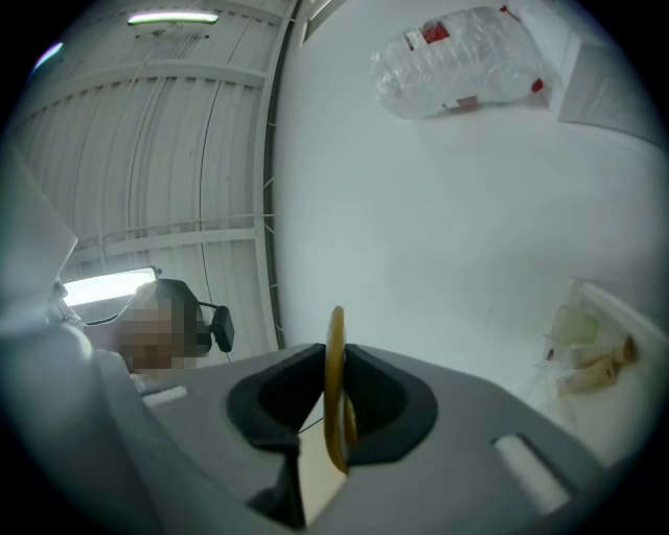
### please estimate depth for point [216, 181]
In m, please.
1.184 meters.

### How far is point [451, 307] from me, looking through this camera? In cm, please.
42.4 centimeters.

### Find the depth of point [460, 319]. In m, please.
0.402 meters.

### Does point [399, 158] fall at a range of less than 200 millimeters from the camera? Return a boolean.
False

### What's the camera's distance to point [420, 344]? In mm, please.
514 millimeters.

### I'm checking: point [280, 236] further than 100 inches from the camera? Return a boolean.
False

